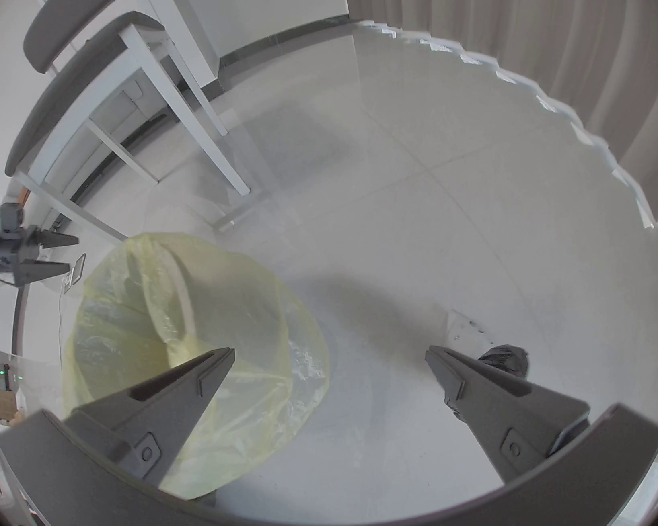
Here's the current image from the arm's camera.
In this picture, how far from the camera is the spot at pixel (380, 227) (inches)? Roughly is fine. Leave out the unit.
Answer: 15
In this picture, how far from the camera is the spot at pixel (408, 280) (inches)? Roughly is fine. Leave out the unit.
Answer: 13
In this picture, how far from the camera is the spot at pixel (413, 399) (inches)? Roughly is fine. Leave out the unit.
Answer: 10
